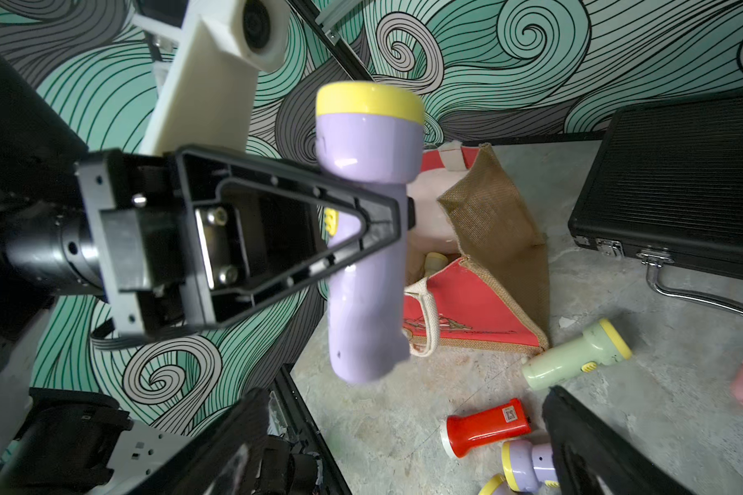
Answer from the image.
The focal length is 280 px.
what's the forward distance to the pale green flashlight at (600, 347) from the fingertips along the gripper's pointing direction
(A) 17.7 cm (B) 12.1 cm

A

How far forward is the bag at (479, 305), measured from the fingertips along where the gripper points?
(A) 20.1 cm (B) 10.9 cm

A

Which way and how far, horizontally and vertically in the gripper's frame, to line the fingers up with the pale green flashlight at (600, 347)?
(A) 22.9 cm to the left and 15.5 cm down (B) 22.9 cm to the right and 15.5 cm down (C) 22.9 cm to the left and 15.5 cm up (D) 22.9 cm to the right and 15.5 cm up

B

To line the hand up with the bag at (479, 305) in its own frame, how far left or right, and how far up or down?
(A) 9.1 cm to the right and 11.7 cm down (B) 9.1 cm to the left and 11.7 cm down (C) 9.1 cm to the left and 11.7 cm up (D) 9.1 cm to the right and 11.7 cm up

A

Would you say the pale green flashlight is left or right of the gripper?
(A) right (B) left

A

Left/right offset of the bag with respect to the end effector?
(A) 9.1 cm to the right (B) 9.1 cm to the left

A

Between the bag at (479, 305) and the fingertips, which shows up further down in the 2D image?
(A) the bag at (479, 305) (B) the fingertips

B

